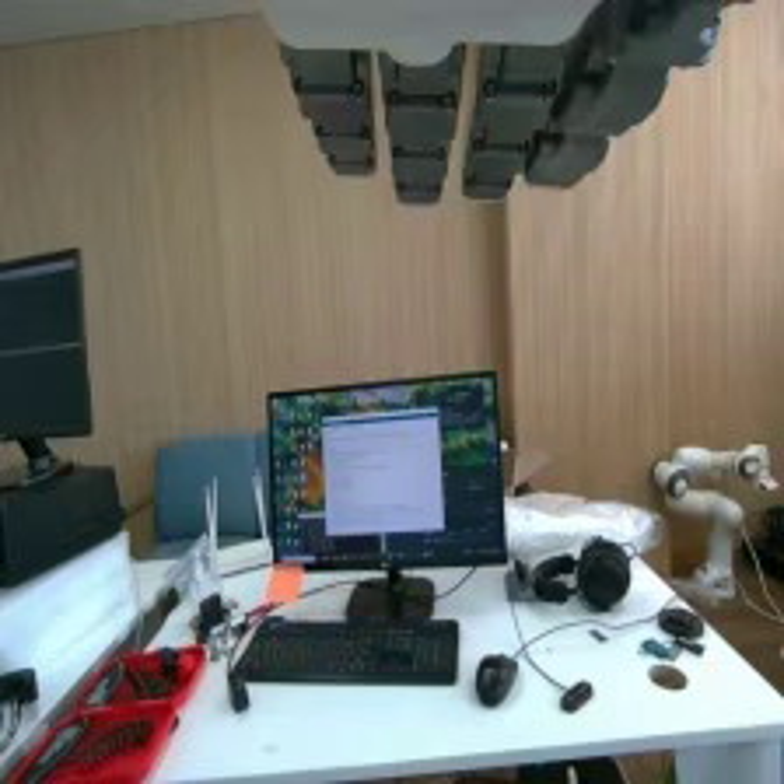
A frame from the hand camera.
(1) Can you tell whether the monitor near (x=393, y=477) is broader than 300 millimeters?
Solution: yep
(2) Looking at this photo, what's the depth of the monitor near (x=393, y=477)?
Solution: The depth is 109.0 centimeters.
